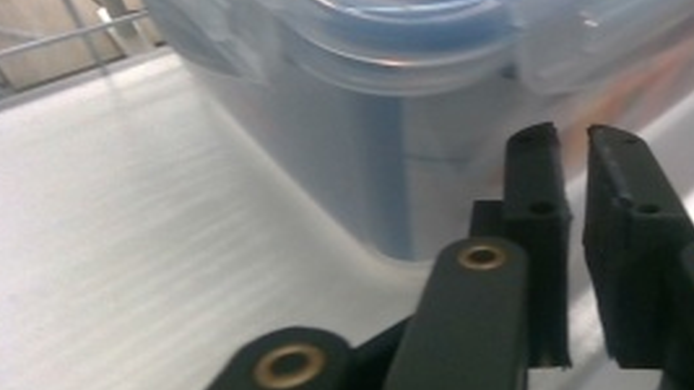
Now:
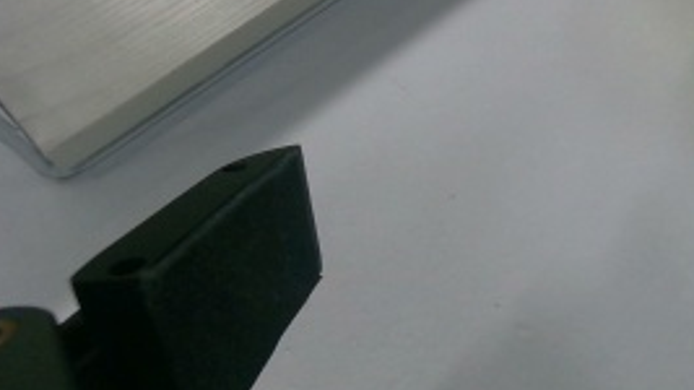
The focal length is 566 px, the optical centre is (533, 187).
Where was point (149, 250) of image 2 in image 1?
on the gripper
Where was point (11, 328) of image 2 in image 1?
on the gripper
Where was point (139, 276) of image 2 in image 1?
on the gripper
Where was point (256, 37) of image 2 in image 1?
out of view
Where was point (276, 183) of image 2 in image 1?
on the gripper
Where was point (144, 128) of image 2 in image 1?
out of view
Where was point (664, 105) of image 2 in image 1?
out of view
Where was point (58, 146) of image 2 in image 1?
out of view
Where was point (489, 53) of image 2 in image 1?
out of view
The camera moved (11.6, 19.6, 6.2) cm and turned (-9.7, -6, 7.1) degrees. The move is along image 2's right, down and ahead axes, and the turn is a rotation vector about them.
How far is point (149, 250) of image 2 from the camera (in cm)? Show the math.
Same point in image 1: it moves with the camera, so can't triangulate
Estimated depth ≈ 6.4 cm
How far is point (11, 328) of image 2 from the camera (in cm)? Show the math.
Same point in image 1: it moves with the camera, so can't triangulate
Estimated depth ≈ 6.1 cm
